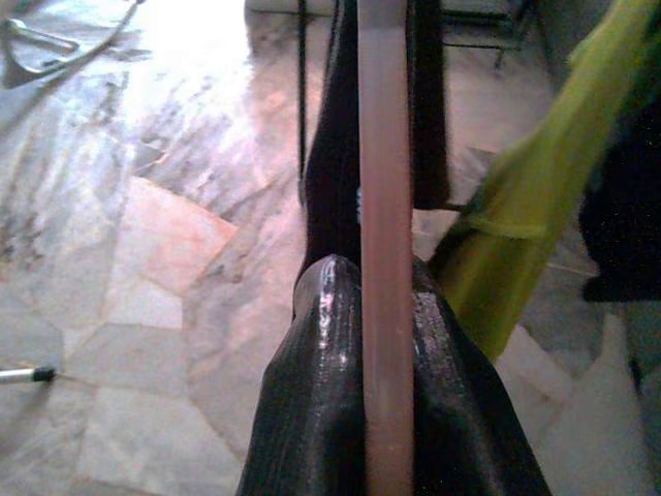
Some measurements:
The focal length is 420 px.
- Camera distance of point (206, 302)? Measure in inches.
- approx. 33.7 in
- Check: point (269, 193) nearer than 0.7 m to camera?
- no
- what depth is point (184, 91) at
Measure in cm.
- approx. 121.0 cm
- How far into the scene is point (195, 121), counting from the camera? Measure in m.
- approx. 1.142 m
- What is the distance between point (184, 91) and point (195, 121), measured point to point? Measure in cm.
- approx. 13.8 cm
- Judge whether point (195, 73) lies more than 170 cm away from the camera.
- no
